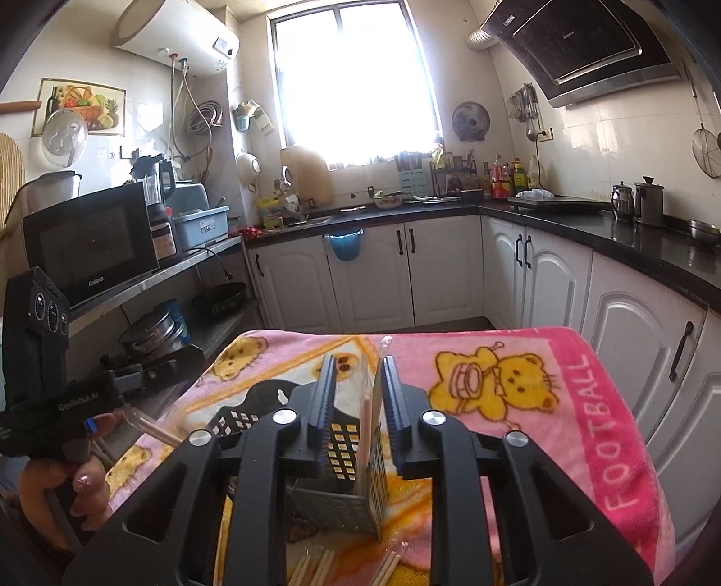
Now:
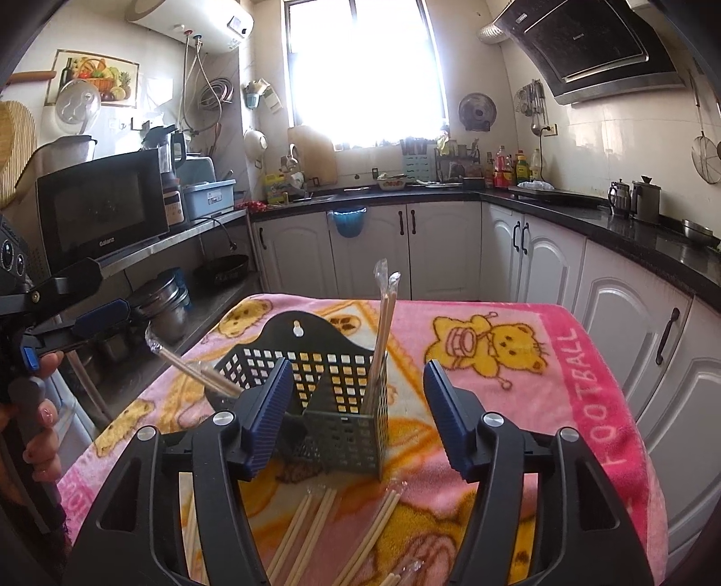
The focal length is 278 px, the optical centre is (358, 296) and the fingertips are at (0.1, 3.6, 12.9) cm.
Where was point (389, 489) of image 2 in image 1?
[388, 550]
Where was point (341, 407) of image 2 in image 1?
[337, 467]
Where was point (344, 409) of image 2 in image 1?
[339, 470]
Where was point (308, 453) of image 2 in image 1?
[303, 515]
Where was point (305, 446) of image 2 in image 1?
[300, 508]
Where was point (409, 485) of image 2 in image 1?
[410, 545]
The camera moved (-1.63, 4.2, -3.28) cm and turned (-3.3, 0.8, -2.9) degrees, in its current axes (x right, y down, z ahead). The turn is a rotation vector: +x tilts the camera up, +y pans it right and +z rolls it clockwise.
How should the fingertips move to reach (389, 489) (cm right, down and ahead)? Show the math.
Match in image 1: (388, 550)
Lens distortion: too large to triangulate
Depth ≈ 23.0 cm
Right of the camera ≈ 3.2 cm
Down from the camera ≈ 19.6 cm
Offset = (right, down, depth) - fingertips = (3.2, 19.6, 23.0) - (0.1, 3.6, 12.9) = (3.1, 16.0, 10.1) cm
Is that point where the fingertips would close? no
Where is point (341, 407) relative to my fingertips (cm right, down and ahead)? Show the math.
Match in image 1: (337, 467)
Lens distortion: too large to triangulate
Depth ≈ 29.8 cm
Right of the camera ≈ -1.8 cm
Down from the camera ≈ 12.6 cm
Offset = (right, down, depth) - fingertips = (-1.8, 12.6, 29.8) - (0.1, 3.6, 12.9) = (-1.9, 9.0, 16.9) cm
Is that point where the fingertips would close? no
